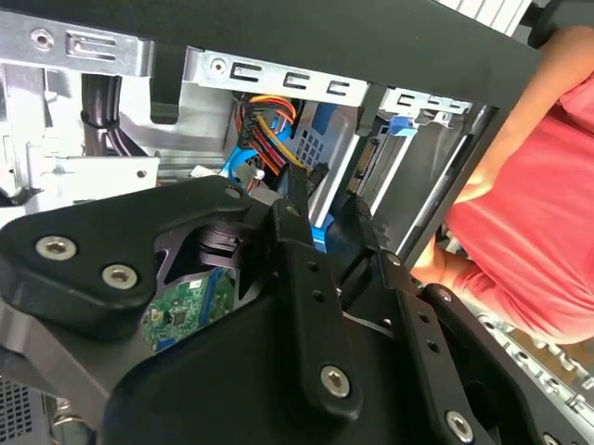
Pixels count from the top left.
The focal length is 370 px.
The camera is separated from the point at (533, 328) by 74 cm.
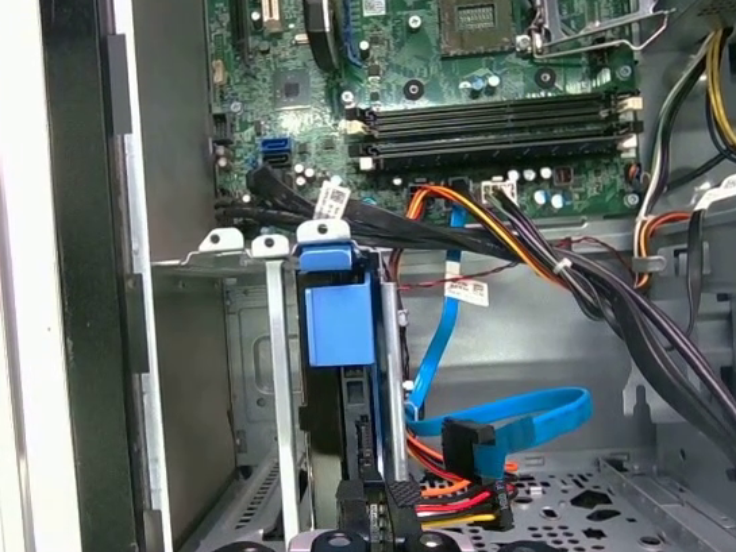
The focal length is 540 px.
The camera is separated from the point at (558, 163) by 31 cm.
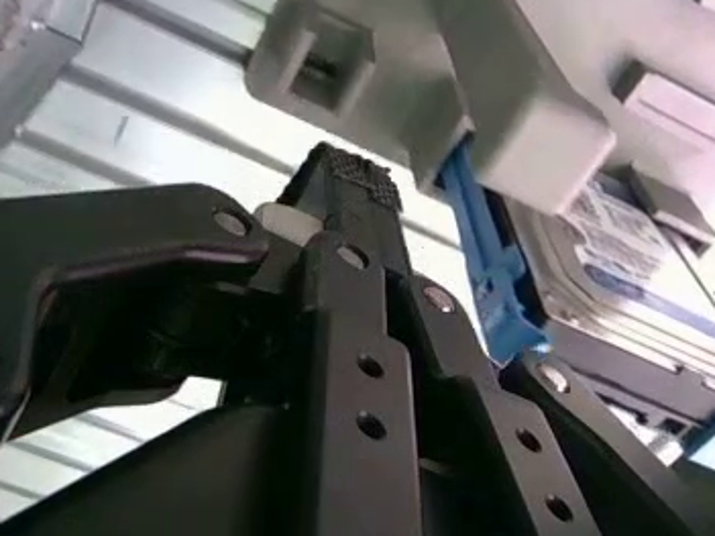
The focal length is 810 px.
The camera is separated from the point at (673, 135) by 36 cm.
